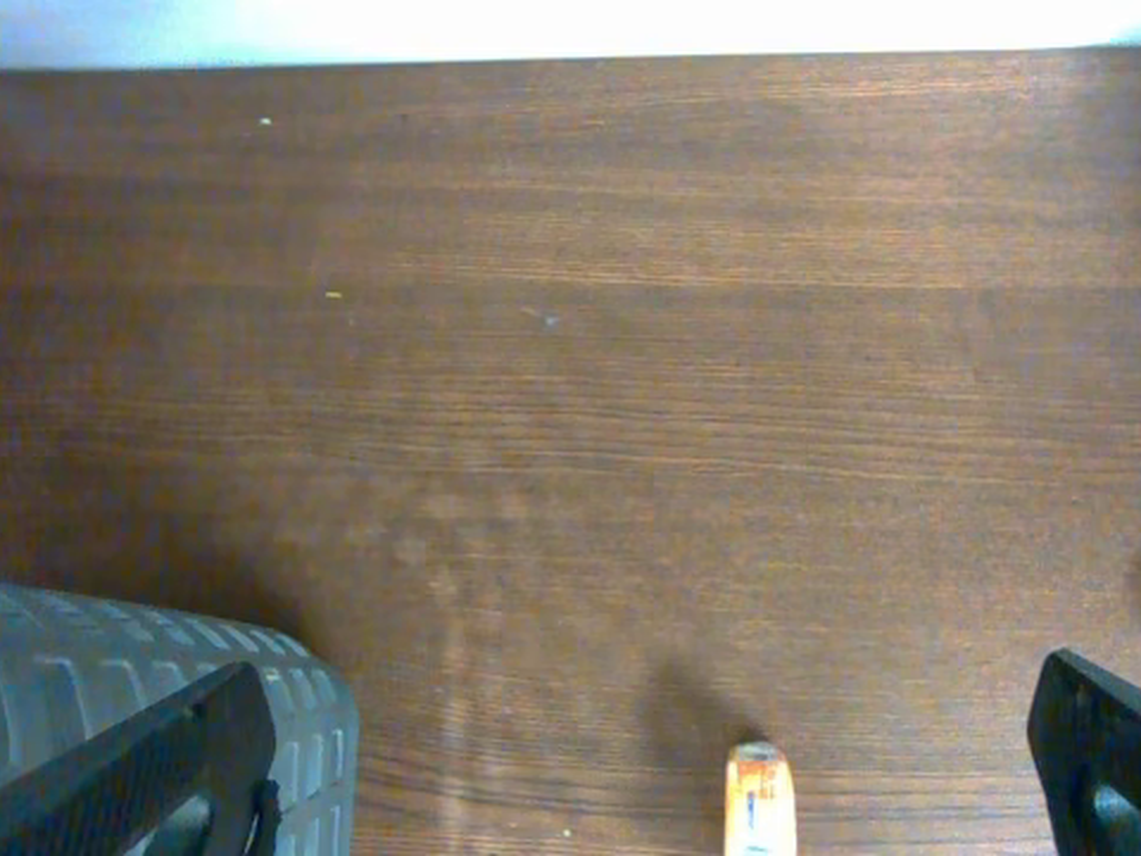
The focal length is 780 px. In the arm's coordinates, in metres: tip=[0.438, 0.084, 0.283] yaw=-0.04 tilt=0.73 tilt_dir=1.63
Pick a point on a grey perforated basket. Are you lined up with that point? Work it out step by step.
Grey perforated basket: pixel (27, 664)
Going straight down, the gripper lands at: (704, 659)
Gap right in the image ≈ -0.153 m
Gap up in the image ≈ 0.000 m
Image right, in the arm's axes = (cos(yaw), sin(yaw)) = (cos(-0.04), sin(-0.04)) = (0.999, -0.040)
Image up, in the arm's axes = (-sin(yaw), cos(yaw)) = (0.040, 0.999)
Move = gap right × image right + gap up × image up = -0.153 × (0.999, -0.040) + 0.000 × (0.040, 0.999) = (-0.153, 0.006) m
Goal = tip + move = (0.438, 0.084) + (-0.153, 0.006) = (0.285, 0.090) m
Distance to move = √((-0.153)² + 0.006²) = 0.153 m
Lined up (within 0.02 m)? 0.153 ≥ 0.02, so no
